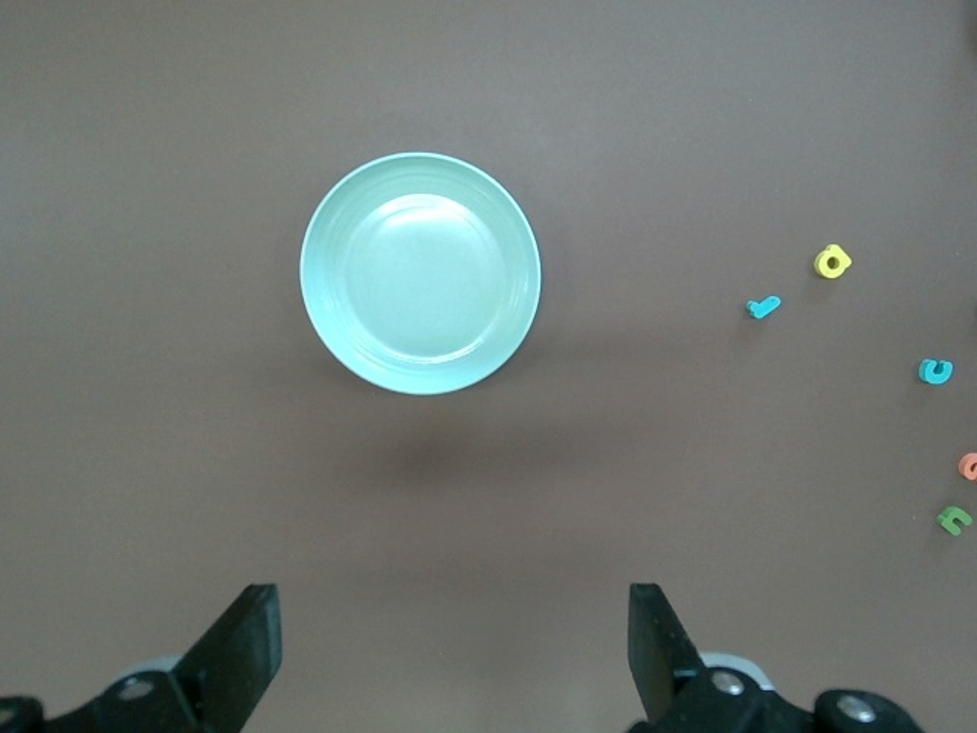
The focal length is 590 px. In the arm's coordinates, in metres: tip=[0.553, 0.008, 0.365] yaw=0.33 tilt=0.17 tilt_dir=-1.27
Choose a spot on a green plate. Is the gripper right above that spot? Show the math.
Green plate: at (419, 268)
Where the gripper would land: (482, 338)
Gap right in the picture ≈ -0.052 m
Gap up in the picture ≈ 0.060 m
Picture right, in the arm's axes = (cos(yaw), sin(yaw)) = (cos(0.33), sin(0.33)) = (0.946, 0.324)
Picture up, in the arm's axes = (-sin(yaw), cos(yaw)) = (-0.324, 0.946)
Move = gap right · picture right + gap up · picture up = -0.052 · (0.946, 0.324) + 0.060 · (-0.324, 0.946) = (-0.069, 0.040) m
Target = tip + move = (0.553, 0.008) + (-0.069, 0.040) = (0.484, 0.048) m
Length of the move = √((-0.069)² + 0.040²) = 0.080 m
Lined up (within 0.02 m)? 0.080 ≥ 0.02, so no
